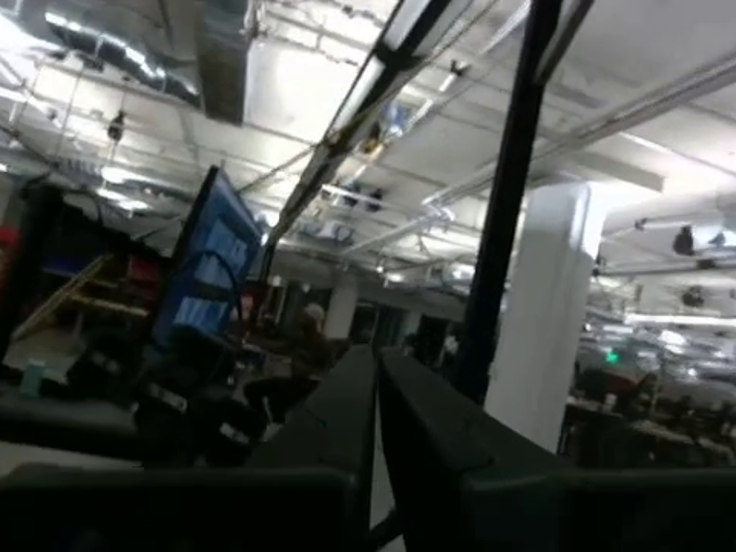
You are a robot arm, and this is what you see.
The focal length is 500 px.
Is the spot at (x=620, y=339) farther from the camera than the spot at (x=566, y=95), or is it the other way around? The spot at (x=620, y=339)
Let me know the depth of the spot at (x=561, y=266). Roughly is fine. Approximately 11 ft
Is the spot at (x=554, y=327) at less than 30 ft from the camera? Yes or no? Yes
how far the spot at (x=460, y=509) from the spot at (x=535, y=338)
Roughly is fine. Approximately 12 ft
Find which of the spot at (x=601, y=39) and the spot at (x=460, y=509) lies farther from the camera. The spot at (x=601, y=39)
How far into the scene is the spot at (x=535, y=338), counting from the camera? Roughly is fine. Approximately 11 ft
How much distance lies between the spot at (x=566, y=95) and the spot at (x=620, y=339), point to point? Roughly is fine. Approximately 10 ft
